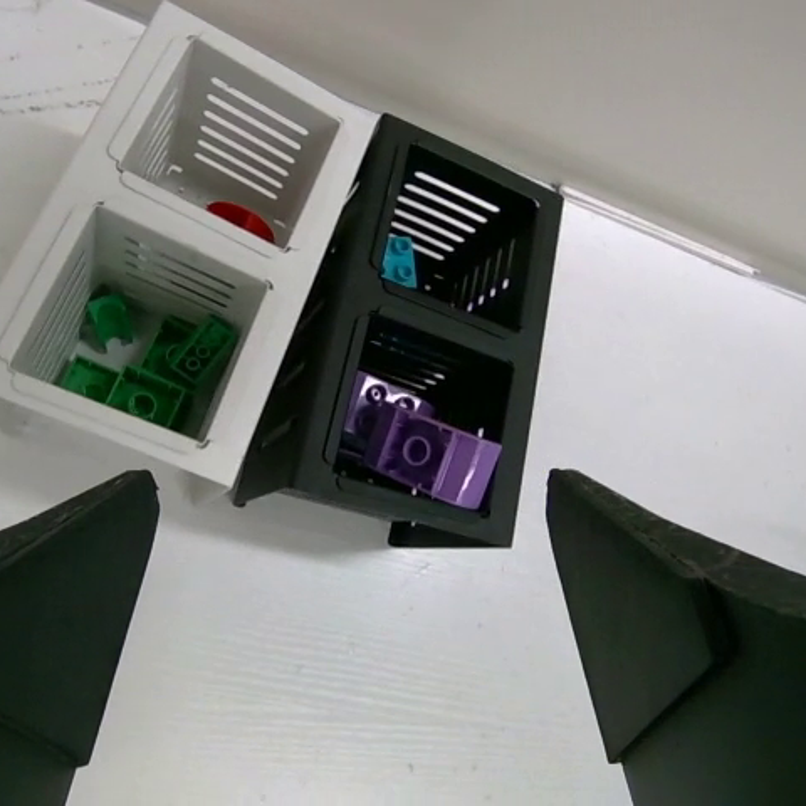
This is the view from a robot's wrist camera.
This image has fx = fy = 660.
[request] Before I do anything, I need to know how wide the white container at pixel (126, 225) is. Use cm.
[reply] Maybe 10.6 centimetres.
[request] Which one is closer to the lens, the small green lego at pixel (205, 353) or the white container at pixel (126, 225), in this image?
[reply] It looks like the white container is nearer.
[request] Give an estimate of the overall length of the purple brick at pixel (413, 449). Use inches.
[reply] I'd say 2.3 inches.
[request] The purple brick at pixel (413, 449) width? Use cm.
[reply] I'd put it at 3.2 centimetres.
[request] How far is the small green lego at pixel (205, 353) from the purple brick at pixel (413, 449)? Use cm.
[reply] About 11.6 centimetres apart.
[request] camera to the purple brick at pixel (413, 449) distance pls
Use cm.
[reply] About 30.2 centimetres from the camera.
